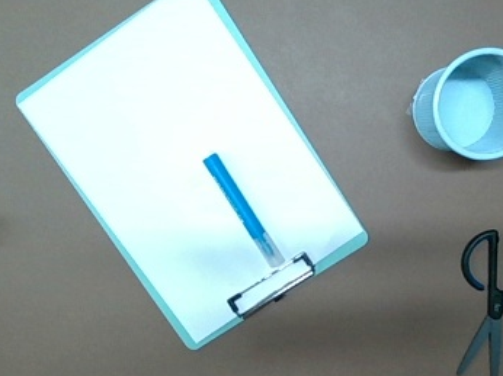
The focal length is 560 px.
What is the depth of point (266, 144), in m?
0.558
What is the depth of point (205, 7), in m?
0.538
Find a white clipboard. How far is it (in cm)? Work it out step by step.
Location: (191, 154)
Edge pixels: (106, 34), (274, 297)
Apparent span = √((274 − 106)² + (297 − 34)²) = 312 px
True span ≈ 30.6 cm
Distance from the camera = focal length × true span / apparent span = 560 × 30.6 / 312 = 54.9 cm
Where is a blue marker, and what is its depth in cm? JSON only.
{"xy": [239, 206], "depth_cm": 55.3}
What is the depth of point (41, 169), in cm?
56.1
